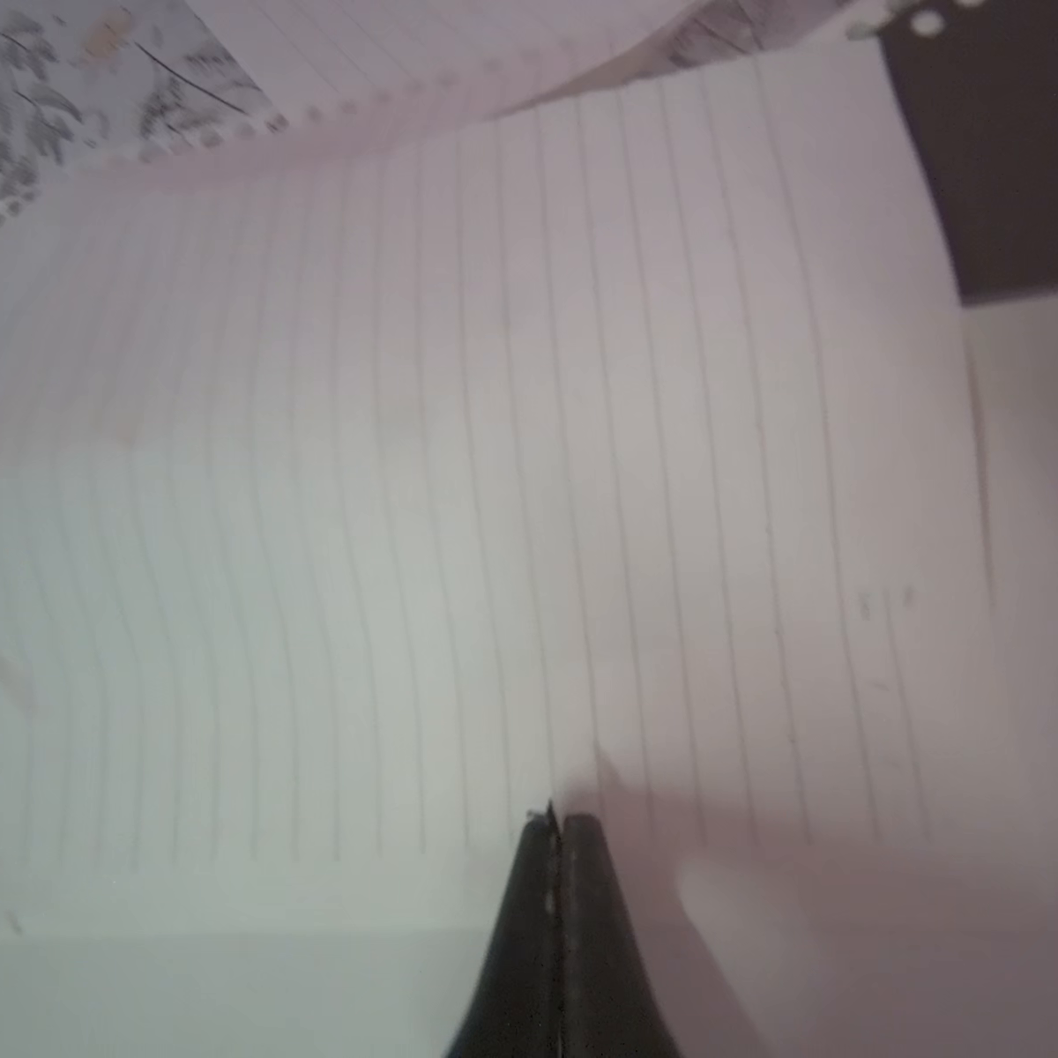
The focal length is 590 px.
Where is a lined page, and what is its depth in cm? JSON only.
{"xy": [441, 475], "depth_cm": 10.3}
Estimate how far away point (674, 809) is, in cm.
10.3
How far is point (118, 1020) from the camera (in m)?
0.107
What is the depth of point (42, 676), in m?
0.114
